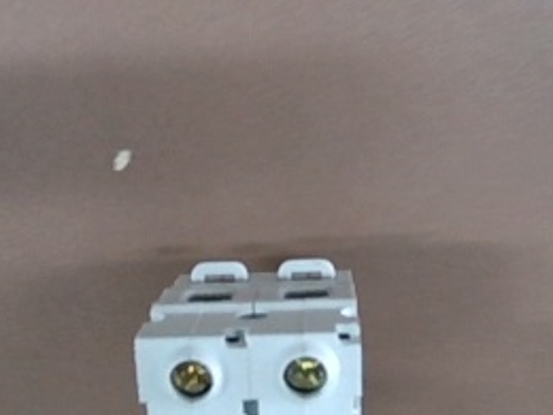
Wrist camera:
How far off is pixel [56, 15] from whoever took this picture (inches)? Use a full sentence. The distance from the camera to pixel [56, 15] comes out to 7.3 in.
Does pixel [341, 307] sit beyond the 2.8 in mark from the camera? yes
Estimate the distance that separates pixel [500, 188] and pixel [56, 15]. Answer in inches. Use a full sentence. Taking depth into account, pixel [500, 188] and pixel [56, 15] are 4.3 in apart.
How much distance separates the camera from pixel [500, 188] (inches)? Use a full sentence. Pixel [500, 188] is at a depth of 7.4 in.
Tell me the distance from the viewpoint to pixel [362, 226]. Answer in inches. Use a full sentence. As far as I can tell, pixel [362, 226] is 7.5 in from the camera.
